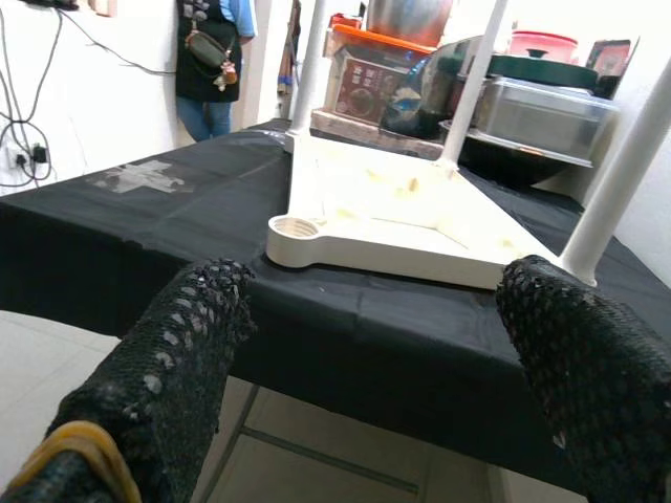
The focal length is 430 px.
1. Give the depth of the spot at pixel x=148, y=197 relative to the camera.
53.4 cm
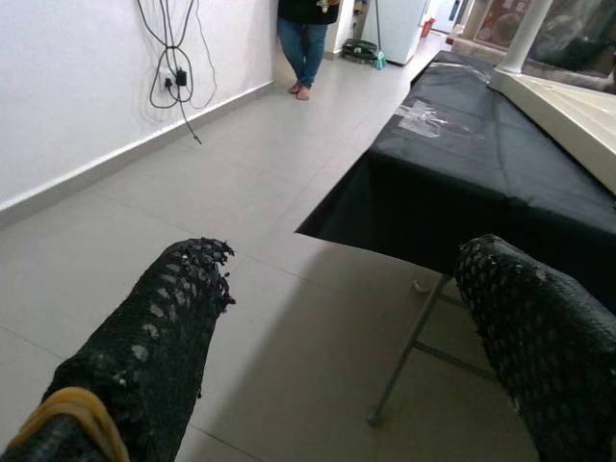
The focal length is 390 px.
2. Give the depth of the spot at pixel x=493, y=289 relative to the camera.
8.5 cm
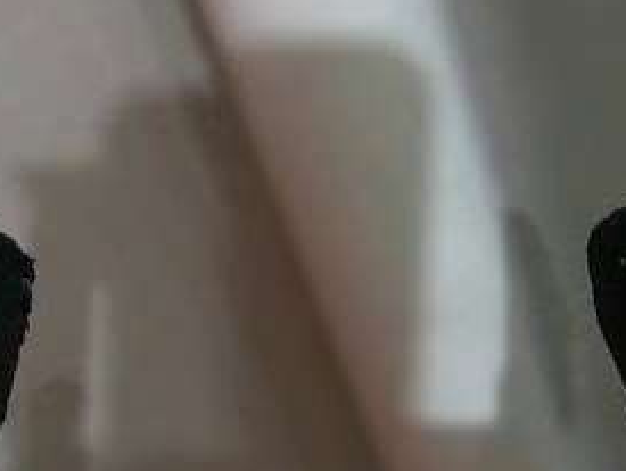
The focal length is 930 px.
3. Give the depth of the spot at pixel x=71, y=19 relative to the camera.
15.5 cm
